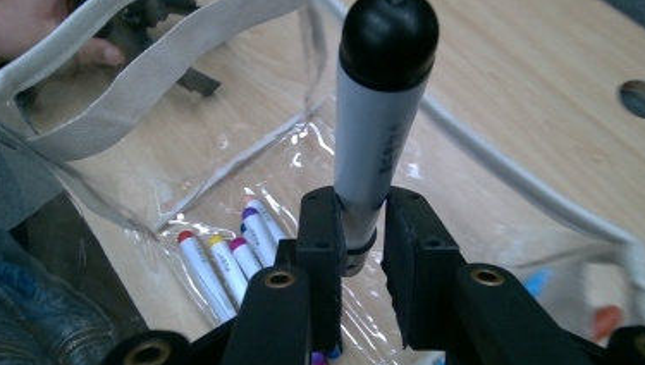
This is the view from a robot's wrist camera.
nearer the camera? pixel column 590, row 197 or pixel column 479, row 279
Answer:
pixel column 479, row 279
Using depth, how far is pixel column 590, row 197 from pixel column 437, row 336 (cm)?
Answer:
35.1 centimetres
Range to pixel column 322, row 252 (cm)?
Answer:
7.4 centimetres
distance from pixel column 480, row 71 to pixel column 322, row 252 (cm)?
Answer:
39.4 centimetres
